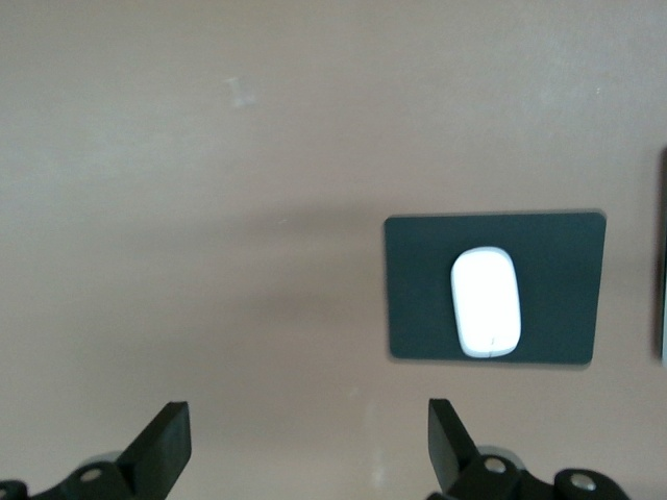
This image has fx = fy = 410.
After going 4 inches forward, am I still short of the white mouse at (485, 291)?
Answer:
Yep
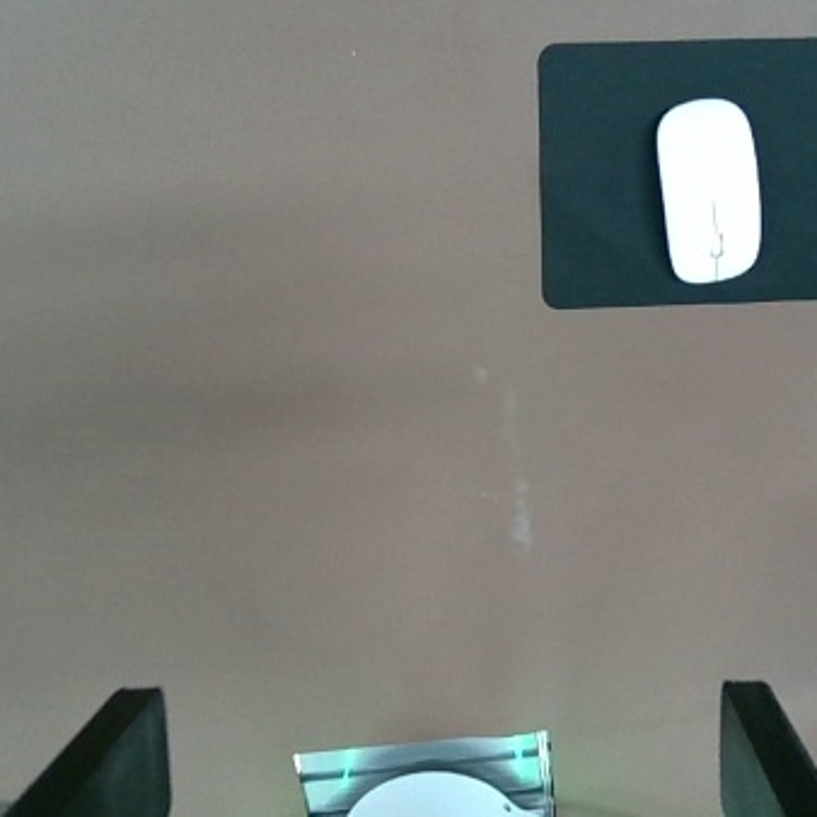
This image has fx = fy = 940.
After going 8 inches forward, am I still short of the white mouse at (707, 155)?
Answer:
Yep
